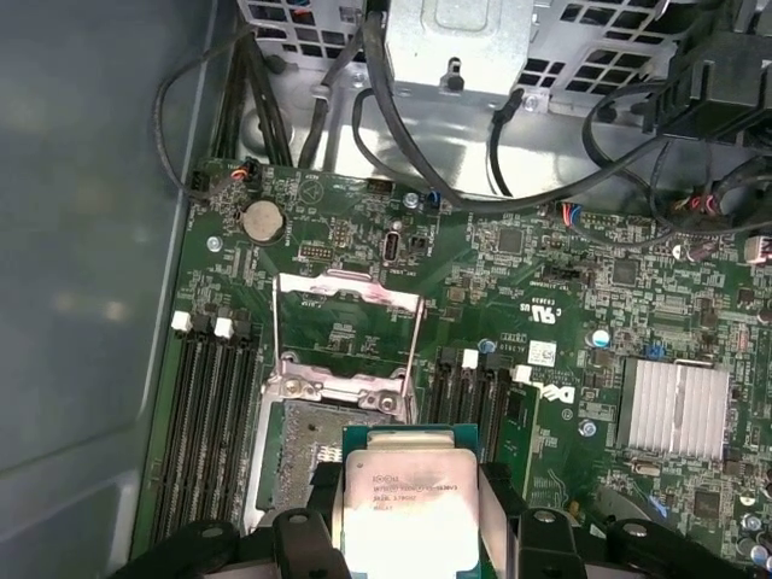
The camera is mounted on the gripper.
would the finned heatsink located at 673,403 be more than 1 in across Yes.
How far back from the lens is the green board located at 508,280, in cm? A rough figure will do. 24 cm.
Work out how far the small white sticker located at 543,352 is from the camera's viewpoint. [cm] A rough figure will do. 23 cm.
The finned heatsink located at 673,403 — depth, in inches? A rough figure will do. 9 in.
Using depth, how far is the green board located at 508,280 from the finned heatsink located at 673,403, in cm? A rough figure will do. 9 cm.
